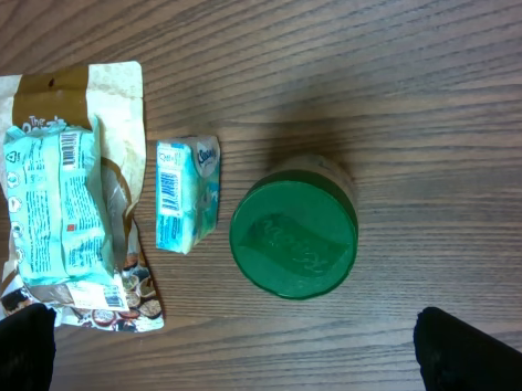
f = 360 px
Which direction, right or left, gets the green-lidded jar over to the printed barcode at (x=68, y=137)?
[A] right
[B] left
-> [B]
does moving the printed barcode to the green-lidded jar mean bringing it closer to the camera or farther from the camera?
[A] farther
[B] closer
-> [B]
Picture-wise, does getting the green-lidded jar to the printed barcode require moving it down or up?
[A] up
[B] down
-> [A]
